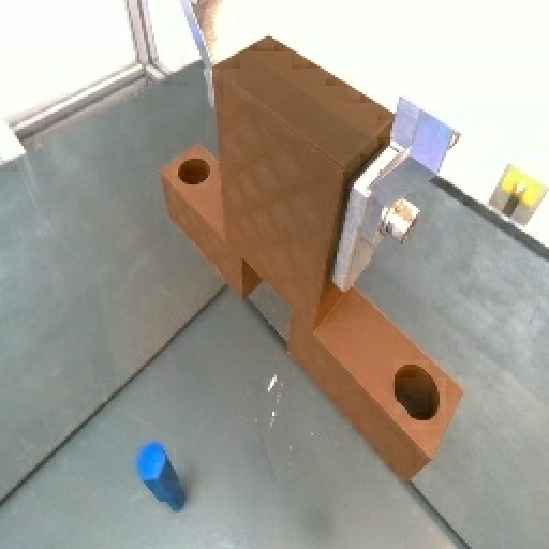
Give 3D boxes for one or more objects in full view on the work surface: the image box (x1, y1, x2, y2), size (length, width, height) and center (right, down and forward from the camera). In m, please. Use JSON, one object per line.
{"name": "blue plastic peg", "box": [137, 442, 184, 510], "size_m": [0.021, 0.021, 0.102], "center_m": [-0.093, 0.138, 0.287]}

